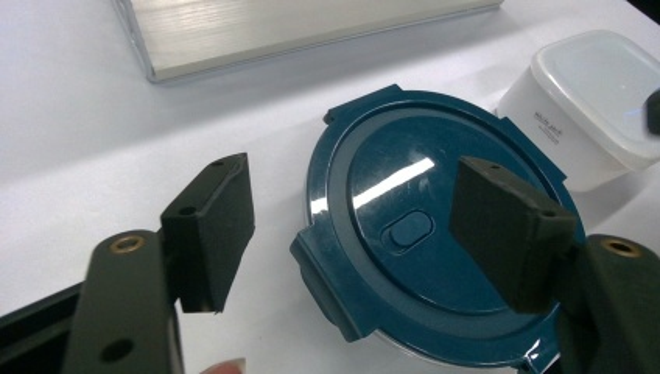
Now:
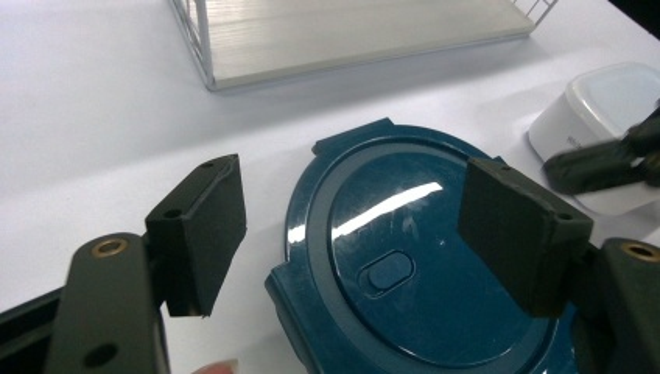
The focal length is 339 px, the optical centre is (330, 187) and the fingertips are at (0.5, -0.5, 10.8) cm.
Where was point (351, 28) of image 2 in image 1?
[305, 7]
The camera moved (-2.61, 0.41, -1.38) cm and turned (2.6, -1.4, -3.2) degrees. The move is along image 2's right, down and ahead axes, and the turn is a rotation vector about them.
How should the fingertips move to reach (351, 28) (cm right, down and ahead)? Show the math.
Match in image 1: (305, 7)
Lens distortion: small
With the camera's turn undone = (305, 7) rotated by (-2.6, 1.4, 3.2) degrees = (323, 26)
Disparity in x = 323 - 351 = -28 px
Pixels from centre = 323 - 330 = -7 px
Depth = (focal length * move right - pixels from centre * move ahead) / disparity = (339 * (-2.61) - (-7) * (-1.38)) / (-28) = (-884.79 - 9.66) / (-28) = -894.45 / (-28) = 31.9 cm
Right of the camera = (x - centre x) * depth / focal length = (351 - 330) * 31.9 / 339 = 2.0 cm
Down from the camera = (y - centre y) * depth / focal length = (28 - 187) * 31.9 / 339 = -15.0 cm
From the fingertips = (right, down, depth) - fingertips = (2.0, -15.0, 31.9) - (0.5, -0.5, 10.8) = (1.5, -14.5, 21.1) cm
Would closing now pinch that exact spot? no
